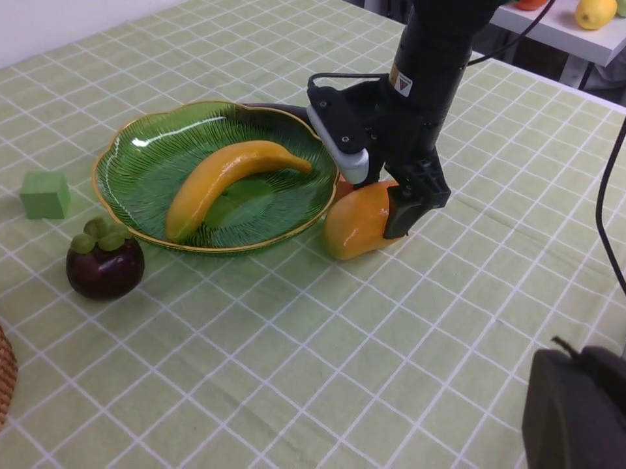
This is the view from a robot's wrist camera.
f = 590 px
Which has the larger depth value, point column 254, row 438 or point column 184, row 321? point column 184, row 321
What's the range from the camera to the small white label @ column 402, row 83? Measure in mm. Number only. 464
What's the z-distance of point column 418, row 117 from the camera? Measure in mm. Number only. 473
